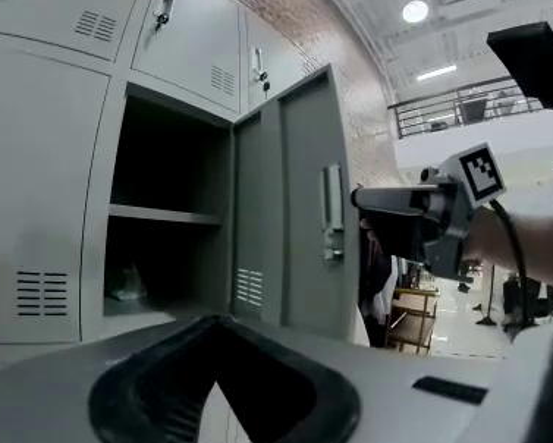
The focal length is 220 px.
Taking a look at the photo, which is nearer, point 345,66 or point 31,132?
point 31,132

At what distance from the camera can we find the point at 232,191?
454mm

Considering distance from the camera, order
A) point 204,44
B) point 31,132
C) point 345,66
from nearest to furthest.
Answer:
point 31,132 → point 204,44 → point 345,66

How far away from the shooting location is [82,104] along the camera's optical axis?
0.714ft

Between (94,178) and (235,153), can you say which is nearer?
(94,178)

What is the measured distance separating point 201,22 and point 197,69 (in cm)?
16.3

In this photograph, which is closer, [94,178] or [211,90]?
[94,178]

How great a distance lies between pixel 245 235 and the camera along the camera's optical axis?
43.2cm

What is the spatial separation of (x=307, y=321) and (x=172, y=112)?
1.461ft

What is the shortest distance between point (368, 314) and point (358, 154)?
6.070 ft

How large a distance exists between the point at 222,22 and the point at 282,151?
0.448m

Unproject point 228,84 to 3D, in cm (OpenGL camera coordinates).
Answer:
(-9.8, 32.2, -45.9)

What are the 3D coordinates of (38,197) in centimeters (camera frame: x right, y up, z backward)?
(-29.3, 3.0, -17.4)

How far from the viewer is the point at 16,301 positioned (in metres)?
0.143

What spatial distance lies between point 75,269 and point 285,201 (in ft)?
1.069

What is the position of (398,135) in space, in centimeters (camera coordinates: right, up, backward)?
(288.1, 191.2, -491.0)

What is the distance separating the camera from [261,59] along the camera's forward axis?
1.883ft

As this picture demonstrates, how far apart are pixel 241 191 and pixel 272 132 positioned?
134 mm

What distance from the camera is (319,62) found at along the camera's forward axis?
2.019 m

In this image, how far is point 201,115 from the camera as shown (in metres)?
0.410

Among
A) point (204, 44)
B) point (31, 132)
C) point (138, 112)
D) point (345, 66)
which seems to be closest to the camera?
point (31, 132)

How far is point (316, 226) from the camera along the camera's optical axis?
1.066ft

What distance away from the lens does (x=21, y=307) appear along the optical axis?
14.7 cm
